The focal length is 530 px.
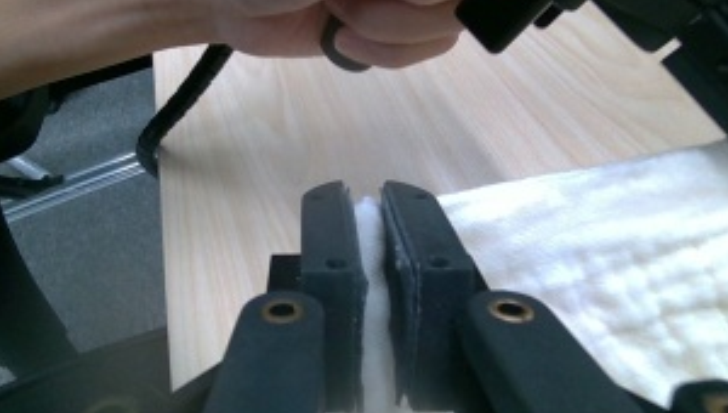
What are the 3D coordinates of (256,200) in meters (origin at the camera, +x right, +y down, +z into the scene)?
(-0.054, -0.003, 0.257)

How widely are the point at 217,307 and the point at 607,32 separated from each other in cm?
25.1

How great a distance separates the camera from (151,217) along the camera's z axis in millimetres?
1169

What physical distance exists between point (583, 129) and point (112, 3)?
0.211 metres

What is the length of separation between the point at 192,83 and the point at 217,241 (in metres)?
0.086

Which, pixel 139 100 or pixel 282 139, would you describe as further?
pixel 139 100

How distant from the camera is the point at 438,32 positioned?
17.1 centimetres

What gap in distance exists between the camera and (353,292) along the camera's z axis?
0.078m

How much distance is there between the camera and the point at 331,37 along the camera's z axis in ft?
0.611

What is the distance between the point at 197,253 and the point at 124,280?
93.5 cm

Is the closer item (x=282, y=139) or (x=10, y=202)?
(x=282, y=139)

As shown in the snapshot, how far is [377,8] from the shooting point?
6.51 inches

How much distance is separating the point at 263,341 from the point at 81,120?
1630 mm

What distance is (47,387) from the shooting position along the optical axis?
37.9cm

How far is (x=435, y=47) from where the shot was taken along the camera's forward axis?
0.599 feet

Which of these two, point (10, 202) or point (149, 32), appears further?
point (10, 202)

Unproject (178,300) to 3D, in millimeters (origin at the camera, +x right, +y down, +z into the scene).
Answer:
(-82, 41, 226)

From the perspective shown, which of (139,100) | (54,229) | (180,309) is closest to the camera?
(180,309)

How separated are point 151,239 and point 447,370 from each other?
1154mm

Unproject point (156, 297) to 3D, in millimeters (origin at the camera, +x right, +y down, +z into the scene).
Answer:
(-417, 183, 1029)

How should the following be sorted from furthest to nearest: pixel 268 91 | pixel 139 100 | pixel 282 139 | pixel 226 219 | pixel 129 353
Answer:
pixel 139 100 > pixel 129 353 > pixel 268 91 > pixel 282 139 > pixel 226 219

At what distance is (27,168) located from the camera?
1.317 meters

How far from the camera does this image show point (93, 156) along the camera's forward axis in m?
1.342
